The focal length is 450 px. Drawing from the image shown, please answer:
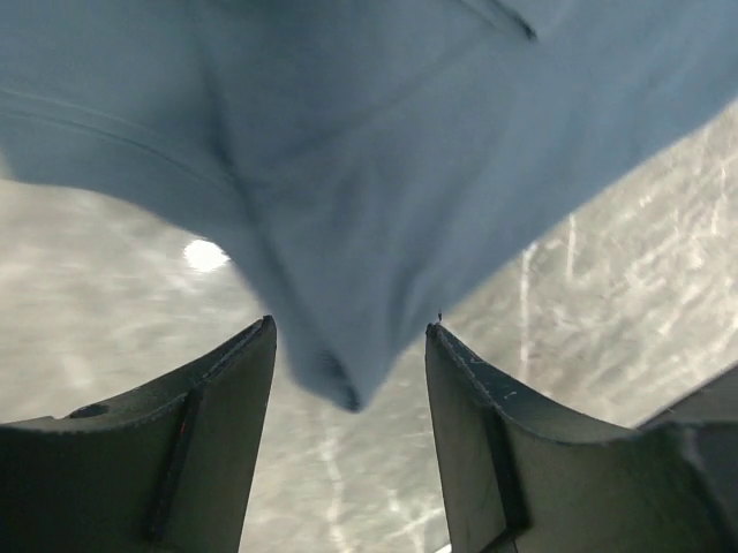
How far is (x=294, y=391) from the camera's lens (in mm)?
245

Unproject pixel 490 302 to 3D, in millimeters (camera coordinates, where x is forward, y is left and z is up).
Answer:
(255, -70, -13)

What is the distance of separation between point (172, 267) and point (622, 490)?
187mm

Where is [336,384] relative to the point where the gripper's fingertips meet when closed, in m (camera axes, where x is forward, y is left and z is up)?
(0.102, 0.011, -0.041)

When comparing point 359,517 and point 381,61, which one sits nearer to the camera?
point 381,61

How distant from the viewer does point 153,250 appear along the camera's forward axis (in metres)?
0.187

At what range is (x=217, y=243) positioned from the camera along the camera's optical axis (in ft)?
0.636

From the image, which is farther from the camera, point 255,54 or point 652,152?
point 652,152

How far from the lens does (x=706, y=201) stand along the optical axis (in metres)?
0.266

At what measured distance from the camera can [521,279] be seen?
253mm

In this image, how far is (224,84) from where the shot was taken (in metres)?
0.166

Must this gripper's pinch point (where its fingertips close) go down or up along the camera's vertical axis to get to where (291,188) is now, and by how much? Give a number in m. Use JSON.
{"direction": "up", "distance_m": 0.056}

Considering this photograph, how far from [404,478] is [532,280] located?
0.163m

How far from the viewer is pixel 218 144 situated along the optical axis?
0.175 m

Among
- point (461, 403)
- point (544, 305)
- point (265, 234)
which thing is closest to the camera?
point (461, 403)

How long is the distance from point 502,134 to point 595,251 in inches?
4.01

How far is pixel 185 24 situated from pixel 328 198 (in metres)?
0.082

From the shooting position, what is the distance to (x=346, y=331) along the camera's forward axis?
0.235 meters

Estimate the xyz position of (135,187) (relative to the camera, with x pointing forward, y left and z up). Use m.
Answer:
(0.174, 0.090, 0.036)

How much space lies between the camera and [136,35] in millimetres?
151

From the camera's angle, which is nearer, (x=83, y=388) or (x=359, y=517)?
(x=83, y=388)

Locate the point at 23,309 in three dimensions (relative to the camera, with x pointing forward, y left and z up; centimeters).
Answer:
(18.3, 14.1, -1.2)

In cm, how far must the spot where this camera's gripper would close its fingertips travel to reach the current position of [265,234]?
7.3

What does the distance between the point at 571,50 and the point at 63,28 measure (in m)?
0.197

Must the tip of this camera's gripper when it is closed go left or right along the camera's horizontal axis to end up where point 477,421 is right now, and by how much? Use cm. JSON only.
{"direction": "right", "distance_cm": 2.6}

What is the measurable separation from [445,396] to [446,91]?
0.134 m

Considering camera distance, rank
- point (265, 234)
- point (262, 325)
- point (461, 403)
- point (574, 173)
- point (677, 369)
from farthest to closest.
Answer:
1. point (677, 369)
2. point (574, 173)
3. point (265, 234)
4. point (262, 325)
5. point (461, 403)
